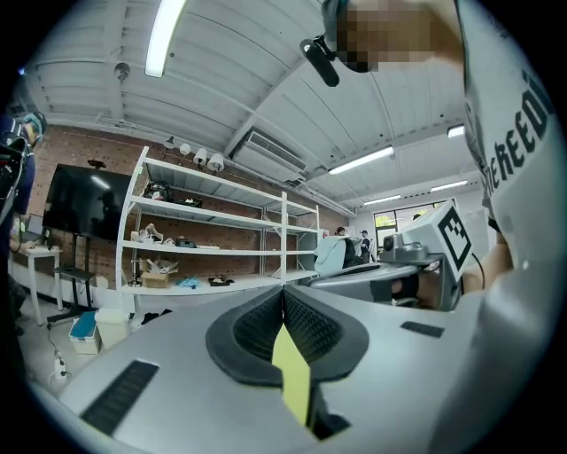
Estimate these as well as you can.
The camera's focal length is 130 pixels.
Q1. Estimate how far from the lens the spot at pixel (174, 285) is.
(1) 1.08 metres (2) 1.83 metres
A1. 1

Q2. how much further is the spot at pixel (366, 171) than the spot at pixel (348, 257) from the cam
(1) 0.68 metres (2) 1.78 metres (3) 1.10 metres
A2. 2

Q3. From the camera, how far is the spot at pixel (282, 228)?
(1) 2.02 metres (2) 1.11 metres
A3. 1

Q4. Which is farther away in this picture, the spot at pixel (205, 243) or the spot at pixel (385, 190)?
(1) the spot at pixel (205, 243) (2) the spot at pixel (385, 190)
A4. 2

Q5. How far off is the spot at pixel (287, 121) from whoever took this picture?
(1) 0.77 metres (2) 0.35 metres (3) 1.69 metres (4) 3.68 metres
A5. 3

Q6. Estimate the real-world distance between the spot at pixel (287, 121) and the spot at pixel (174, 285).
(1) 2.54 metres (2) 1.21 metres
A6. 1

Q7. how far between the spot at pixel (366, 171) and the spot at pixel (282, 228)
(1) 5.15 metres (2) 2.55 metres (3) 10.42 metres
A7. 2

